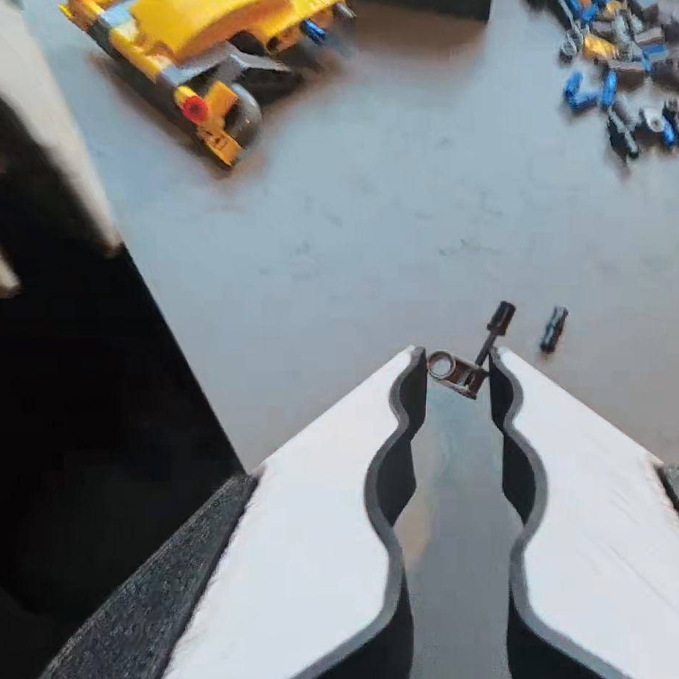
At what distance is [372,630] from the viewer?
6.6 cm

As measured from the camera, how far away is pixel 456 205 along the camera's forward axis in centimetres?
22.0

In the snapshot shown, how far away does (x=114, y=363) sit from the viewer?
0.36 meters

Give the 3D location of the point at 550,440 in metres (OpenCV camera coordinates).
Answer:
(0.037, 0.018, 0.096)

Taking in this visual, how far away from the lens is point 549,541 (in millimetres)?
75

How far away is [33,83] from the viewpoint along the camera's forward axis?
17.3 centimetres

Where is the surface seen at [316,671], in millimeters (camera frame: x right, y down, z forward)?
(-2, 37, 63)

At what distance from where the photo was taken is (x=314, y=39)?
243 millimetres

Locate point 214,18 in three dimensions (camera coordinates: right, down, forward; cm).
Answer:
(-3.7, -10.6, 23.0)

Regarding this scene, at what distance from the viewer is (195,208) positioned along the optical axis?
222 mm

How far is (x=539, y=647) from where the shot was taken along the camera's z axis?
6.2 centimetres

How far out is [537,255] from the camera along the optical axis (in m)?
0.21
